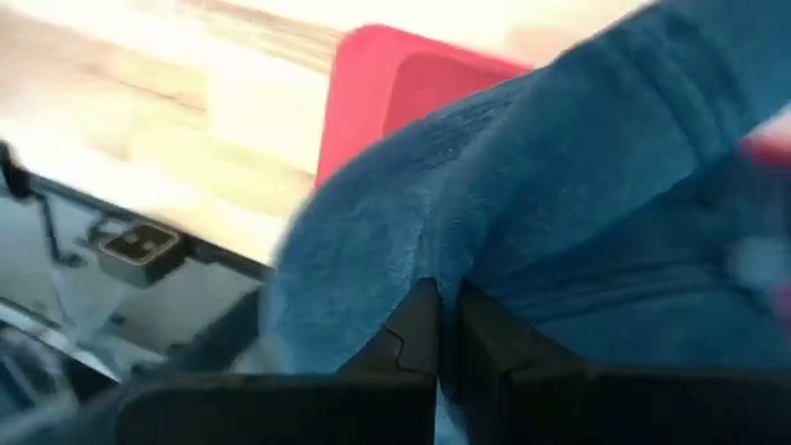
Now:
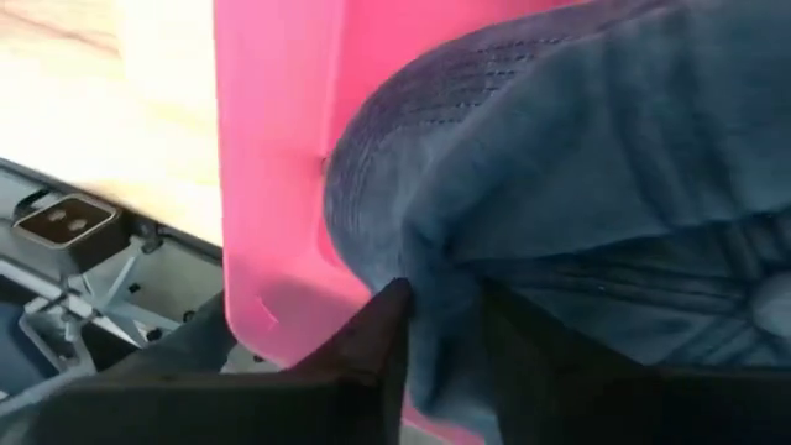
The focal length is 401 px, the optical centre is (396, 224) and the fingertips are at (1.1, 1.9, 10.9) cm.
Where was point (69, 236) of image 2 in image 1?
[146, 256]
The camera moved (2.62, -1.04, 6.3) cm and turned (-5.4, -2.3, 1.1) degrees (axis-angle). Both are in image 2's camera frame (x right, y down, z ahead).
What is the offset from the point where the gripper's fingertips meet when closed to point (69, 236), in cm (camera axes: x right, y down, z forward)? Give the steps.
Same point in image 1: (146, 256)
Lens distortion: small
With the camera's turn undone = (146, 256) rotated by (5.4, 2.3, -1.1) degrees = (169, 222)
Parallax in x = 169 - 69 = 100 px
Pixels from centre = 169 - 396 = -227 px
Depth = (focal length * move right - pixels from centre * move ahead) / parallax = (401 * 2.62 - (-227) * 6.3) / 100 = (1050.62 - (-1430.1)) / 100 = 2480.72 / 100 = 24.8 cm
Right of the camera ≈ -20.5 cm
Down from the camera ≈ 0.7 cm
Offset = (right, down, depth) - fingertips = (-20.5, 0.7, 24.8) - (1.1, 1.9, 10.9) = (-21.6, -1.2, 13.9) cm
Is that point where the fingertips would close? no
